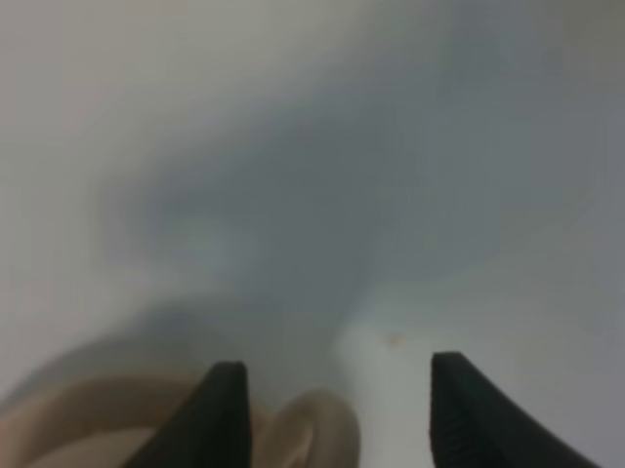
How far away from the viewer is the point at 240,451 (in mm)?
109

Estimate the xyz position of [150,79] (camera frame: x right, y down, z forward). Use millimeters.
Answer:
(-49, -49, 184)

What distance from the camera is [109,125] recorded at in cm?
18.3

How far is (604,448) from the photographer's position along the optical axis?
0.190 metres

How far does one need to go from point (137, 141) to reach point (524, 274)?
0.130 metres

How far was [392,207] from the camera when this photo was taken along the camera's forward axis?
187 mm

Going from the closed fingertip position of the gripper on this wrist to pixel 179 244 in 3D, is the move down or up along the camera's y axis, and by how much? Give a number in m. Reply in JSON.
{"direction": "up", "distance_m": 0.029}

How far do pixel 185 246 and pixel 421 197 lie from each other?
7.6 centimetres

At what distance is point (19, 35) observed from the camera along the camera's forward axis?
0.182 metres

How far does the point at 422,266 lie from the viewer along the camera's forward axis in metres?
0.189

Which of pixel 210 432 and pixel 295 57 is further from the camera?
pixel 295 57

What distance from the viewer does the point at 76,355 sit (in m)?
0.181

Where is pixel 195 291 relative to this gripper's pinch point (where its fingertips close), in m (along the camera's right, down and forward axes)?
(-0.040, -0.014, 0.063)

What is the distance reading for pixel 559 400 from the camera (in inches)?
7.40

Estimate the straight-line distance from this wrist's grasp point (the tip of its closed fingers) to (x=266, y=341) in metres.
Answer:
0.068

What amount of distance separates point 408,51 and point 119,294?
0.120 m

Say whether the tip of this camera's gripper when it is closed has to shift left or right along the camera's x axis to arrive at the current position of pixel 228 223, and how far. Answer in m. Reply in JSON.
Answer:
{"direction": "left", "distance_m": 0.030}

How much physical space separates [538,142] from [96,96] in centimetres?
14.1

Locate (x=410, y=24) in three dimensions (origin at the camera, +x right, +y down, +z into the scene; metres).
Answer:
(0.032, -0.069, 0.191)

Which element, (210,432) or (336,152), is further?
(336,152)

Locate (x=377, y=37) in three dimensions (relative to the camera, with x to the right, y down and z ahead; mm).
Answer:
(22, -65, 190)

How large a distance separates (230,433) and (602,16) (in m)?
0.181

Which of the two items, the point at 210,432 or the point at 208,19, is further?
the point at 208,19

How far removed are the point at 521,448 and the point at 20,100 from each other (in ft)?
0.556

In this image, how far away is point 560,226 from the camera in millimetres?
192
